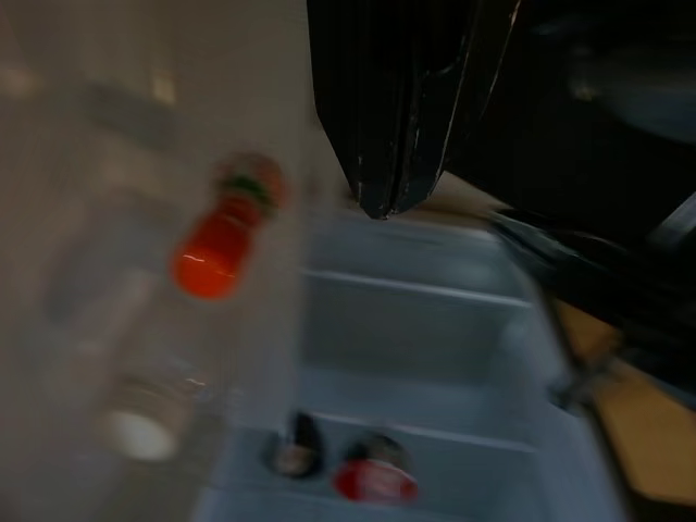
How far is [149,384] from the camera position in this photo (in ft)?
0.669

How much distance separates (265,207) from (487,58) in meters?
0.180

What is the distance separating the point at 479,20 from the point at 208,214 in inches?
6.77

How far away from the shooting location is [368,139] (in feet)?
0.260

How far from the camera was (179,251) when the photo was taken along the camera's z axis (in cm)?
19.0

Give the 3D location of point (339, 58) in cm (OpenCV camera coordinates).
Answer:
(-0.1, -3.3, 6.7)

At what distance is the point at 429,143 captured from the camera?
0.256 ft

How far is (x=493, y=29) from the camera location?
0.063 m

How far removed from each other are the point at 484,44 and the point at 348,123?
0.026 meters

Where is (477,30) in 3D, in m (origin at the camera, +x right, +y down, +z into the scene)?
(0.019, -0.034, 0.062)

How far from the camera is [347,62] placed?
0.220 feet

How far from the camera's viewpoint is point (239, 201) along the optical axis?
221 millimetres

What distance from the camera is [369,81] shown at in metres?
0.068

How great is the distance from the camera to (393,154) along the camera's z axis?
82mm

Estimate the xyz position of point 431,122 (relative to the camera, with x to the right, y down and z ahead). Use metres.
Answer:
(0.014, -0.025, 0.074)

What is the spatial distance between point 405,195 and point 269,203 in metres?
0.154
